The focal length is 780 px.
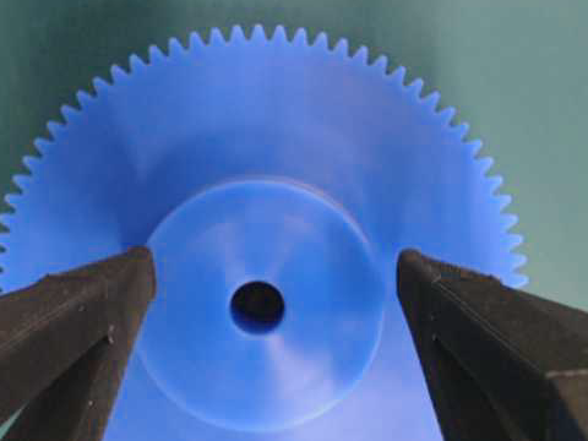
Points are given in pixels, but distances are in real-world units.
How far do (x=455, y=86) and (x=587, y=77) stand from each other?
0.031 m

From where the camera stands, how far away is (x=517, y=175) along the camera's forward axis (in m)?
0.181

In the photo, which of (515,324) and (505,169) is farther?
(505,169)

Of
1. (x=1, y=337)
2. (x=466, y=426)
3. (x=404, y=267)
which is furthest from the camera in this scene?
(x=404, y=267)

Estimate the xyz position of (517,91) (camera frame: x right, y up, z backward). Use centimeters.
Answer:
(5.1, 2.9, -17.9)

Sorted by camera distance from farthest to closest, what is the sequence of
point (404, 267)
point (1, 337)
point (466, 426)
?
point (404, 267), point (466, 426), point (1, 337)

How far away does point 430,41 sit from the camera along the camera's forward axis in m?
0.175

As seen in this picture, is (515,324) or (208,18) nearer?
(515,324)

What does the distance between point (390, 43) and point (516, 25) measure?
2.9 cm

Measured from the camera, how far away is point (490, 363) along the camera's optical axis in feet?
0.374

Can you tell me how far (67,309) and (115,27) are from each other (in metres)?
0.075

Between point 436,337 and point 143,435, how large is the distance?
71 mm

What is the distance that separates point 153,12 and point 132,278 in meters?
0.059

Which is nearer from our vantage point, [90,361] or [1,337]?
[1,337]

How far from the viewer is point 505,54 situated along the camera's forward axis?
0.177 m

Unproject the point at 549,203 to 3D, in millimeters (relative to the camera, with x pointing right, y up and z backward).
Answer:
(60, 4, -183)

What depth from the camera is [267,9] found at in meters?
0.172

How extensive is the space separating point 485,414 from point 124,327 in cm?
7.0

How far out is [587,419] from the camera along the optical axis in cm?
8.9

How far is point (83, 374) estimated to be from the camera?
0.449ft

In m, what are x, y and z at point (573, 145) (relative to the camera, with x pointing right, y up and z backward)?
(0.065, 0.017, -0.181)

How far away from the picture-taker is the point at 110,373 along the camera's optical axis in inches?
5.76

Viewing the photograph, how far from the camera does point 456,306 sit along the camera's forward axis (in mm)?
129
